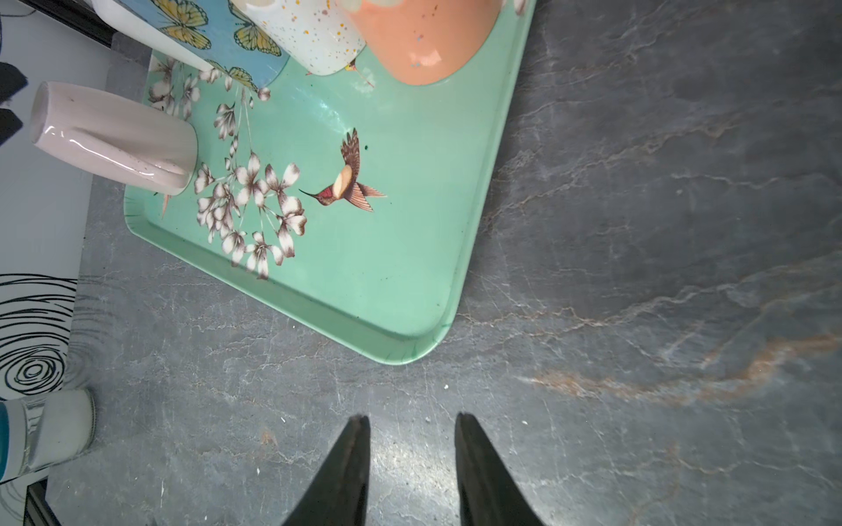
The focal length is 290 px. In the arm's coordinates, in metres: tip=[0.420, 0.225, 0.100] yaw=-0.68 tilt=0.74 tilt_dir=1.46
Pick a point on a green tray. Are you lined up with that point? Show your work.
Green tray: pixel (369, 282)
Where the gripper would land, going straight down: (480, 375)
Gap right in the image ~ -0.075 m
Gap up in the image ~ 0.053 m
Image right, in the arm's axes = (cos(yaw), sin(yaw)) = (cos(-0.68), sin(-0.68)) = (0.778, -0.629)
Image up, in the arm's axes = (-sin(yaw), cos(yaw)) = (0.629, 0.778)
Move = gap right * image right + gap up * image up = -0.075 * (0.778, -0.629) + 0.053 * (0.629, 0.778) = (-0.025, 0.088) m
Target = tip + move = (0.420, 0.225) + (-0.025, 0.088) = (0.395, 0.313) m
Length of the move = sqrt((-0.025)**2 + 0.088**2) = 0.091 m
Lined up (within 0.02 m)? 0.091 >= 0.02, so no
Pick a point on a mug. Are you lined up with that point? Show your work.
Mug: pixel (106, 134)
Where the gripper would land, going straight down: (480, 375)
Gap right in the image ~ -0.309 m
Gap up in the image ~ 0.178 m
Image right, in the arm's axes = (cos(yaw), sin(yaw)) = (cos(-0.68), sin(-0.68)) = (0.778, -0.629)
Image up, in the arm's axes = (-sin(yaw), cos(yaw)) = (0.629, 0.778)
Move = gap right * image right + gap up * image up = -0.309 * (0.778, -0.629) + 0.178 * (0.629, 0.778) = (-0.128, 0.333) m
Target = tip + move = (0.420, 0.225) + (-0.128, 0.333) = (0.292, 0.558) m
Length of the move = sqrt((-0.128)**2 + 0.333**2) = 0.357 m
Lined up (within 0.02 m)? 0.357 >= 0.02, so no
